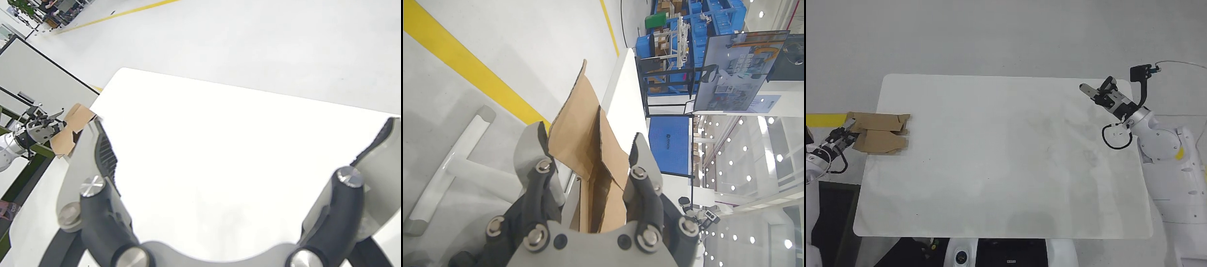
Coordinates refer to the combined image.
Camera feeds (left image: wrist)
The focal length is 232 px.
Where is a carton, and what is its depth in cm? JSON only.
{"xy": [73, 118], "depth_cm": 71.2}
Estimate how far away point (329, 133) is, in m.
0.292
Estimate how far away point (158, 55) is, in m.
2.052
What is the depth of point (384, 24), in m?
1.088
